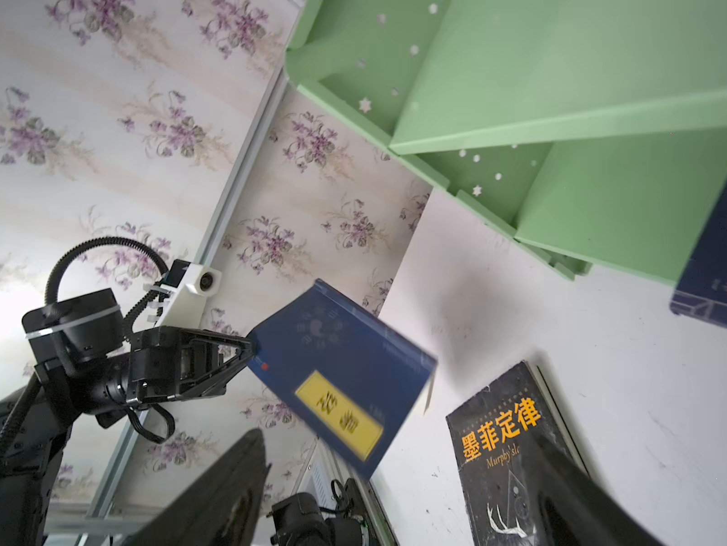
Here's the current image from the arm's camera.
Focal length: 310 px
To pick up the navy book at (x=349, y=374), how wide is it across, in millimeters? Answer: Looks like 187 mm.
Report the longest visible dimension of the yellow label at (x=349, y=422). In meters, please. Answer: I'd put the yellow label at (x=349, y=422) at 0.090 m.
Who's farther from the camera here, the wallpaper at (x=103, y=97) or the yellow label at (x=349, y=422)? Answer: The wallpaper is the more distant one.
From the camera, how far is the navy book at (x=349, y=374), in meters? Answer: Roughly 0.330 m.
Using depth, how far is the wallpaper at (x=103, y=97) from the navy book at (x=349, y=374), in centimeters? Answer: Looks like 62.0 cm.
